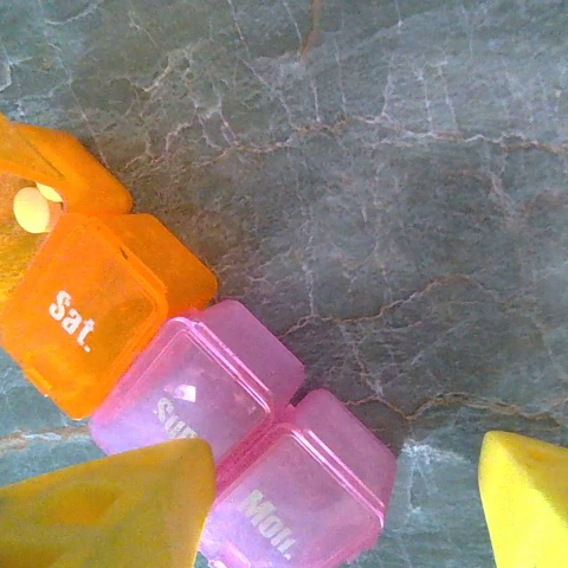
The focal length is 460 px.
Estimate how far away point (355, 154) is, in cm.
9.5
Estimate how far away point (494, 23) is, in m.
0.084
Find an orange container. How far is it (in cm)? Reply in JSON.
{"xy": [105, 281], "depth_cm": 9.0}
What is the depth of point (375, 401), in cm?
10.5
